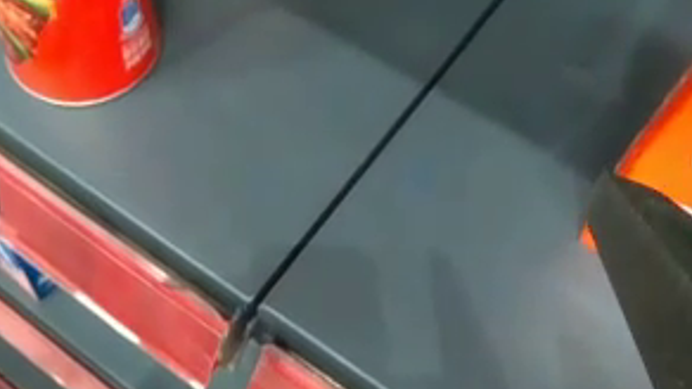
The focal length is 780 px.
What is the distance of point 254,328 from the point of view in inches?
11.09

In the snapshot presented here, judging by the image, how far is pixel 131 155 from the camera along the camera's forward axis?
305 mm

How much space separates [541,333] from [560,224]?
0.046 metres

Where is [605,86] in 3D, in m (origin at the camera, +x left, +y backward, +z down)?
(-0.107, -0.341, -0.045)

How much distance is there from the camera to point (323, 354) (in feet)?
0.889

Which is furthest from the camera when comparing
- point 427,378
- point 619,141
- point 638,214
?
point 619,141

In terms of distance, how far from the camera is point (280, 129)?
1.041 ft

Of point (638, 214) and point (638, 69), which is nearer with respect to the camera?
point (638, 214)

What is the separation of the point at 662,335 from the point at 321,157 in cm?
21.4

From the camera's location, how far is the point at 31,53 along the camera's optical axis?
289 mm

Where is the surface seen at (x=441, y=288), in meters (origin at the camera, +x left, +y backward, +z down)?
(-0.034, -0.288, 0.034)

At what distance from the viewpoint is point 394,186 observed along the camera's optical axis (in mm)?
309

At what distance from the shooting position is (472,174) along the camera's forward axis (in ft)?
1.031

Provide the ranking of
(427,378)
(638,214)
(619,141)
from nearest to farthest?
(638,214) → (427,378) → (619,141)

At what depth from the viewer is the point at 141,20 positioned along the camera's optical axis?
0.992ft

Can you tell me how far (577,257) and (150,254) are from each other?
6.25 inches

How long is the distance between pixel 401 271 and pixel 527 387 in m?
0.058

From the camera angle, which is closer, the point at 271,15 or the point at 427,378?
the point at 427,378

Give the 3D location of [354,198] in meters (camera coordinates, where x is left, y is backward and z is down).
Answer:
(-0.002, -0.304, 0.002)

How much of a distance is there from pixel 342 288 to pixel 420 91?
9.7 cm

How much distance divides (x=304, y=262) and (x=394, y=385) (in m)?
0.056

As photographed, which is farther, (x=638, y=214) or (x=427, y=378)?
(x=427, y=378)

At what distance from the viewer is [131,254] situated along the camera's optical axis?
28.6 centimetres
